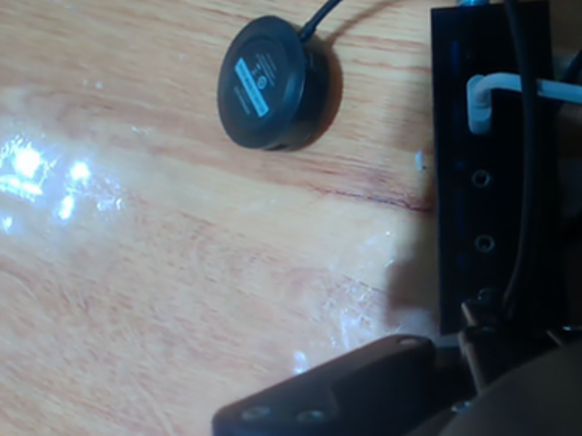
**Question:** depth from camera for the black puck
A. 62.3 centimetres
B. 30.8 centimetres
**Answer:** B.

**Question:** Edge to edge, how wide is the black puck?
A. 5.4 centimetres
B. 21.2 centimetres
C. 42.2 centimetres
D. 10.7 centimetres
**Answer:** A.

